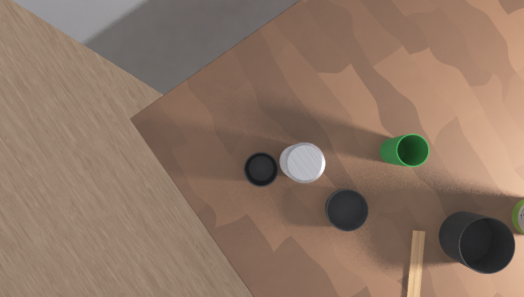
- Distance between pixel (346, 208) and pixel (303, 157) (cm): 17.8
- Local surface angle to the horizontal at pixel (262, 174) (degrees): 0
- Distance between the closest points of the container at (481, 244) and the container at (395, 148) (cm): 11.7
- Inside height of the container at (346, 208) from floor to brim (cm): 2.8
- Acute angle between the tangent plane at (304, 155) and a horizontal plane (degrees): 0
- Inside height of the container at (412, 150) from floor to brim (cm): 8.0
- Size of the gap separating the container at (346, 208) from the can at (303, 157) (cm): 4.9
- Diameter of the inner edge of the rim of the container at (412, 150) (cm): 4.4
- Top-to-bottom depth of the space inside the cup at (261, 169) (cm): 4.5
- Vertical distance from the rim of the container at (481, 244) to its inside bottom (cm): 5.5
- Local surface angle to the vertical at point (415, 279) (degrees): 90
